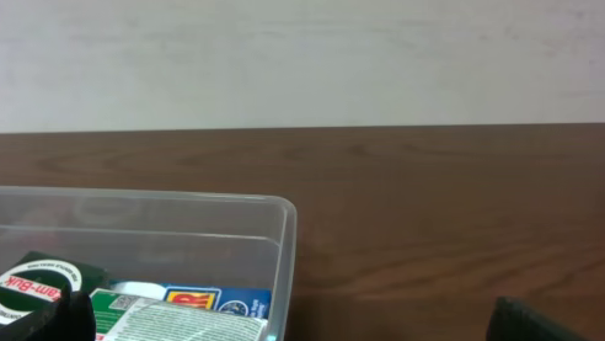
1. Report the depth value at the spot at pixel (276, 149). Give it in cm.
It's roughly 55.8 cm from the lens.
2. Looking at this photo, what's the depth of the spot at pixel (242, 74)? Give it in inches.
Maybe 22.9 in.
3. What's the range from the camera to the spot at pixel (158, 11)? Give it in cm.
Approximately 54.1 cm.
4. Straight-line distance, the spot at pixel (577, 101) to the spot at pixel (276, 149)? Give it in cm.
It's about 46.4 cm.
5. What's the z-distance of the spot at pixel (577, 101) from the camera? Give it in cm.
It's 61.6 cm away.
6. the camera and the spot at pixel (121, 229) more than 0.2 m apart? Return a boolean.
true
